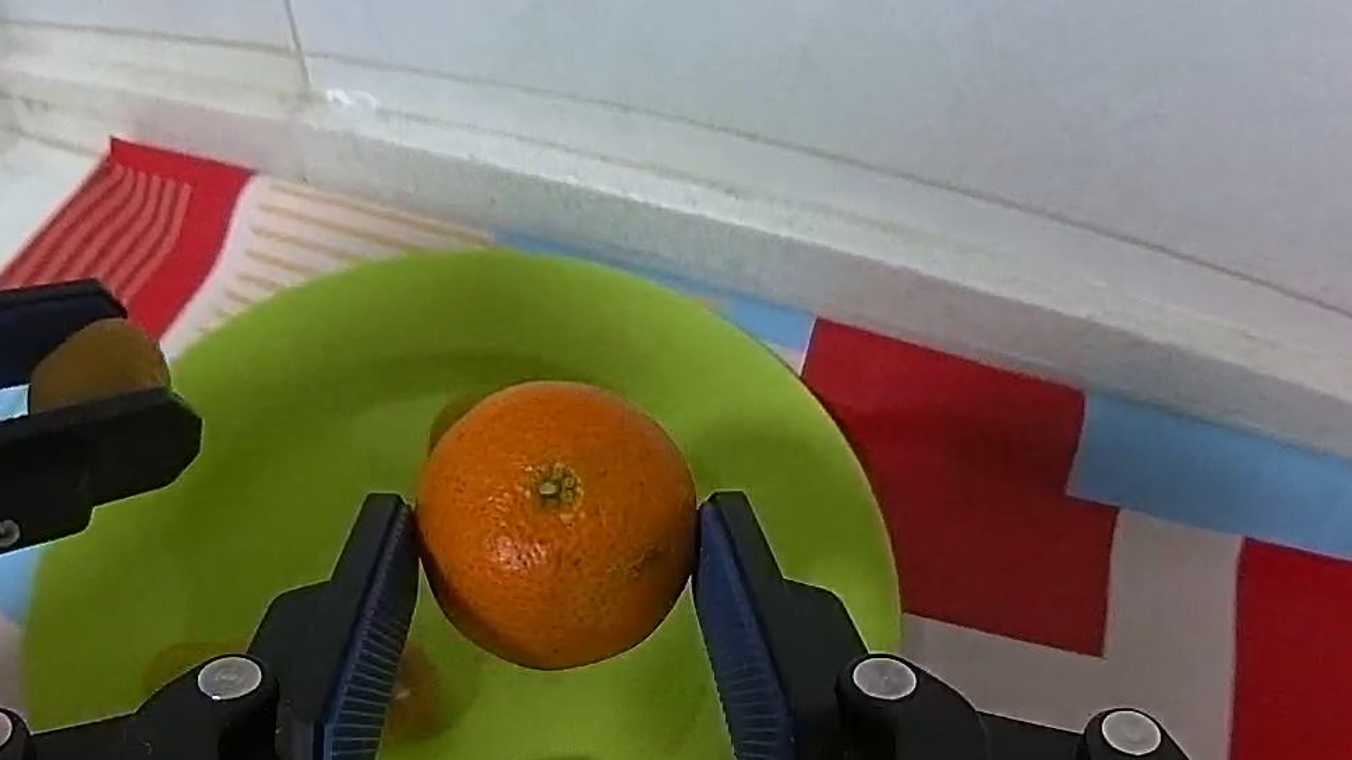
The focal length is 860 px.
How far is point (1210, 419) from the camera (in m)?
0.20
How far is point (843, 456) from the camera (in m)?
0.21
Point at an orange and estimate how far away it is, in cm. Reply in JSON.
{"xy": [553, 498], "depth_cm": 10.3}
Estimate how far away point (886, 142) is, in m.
0.22
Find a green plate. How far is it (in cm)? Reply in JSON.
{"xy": [320, 392], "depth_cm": 24.2}
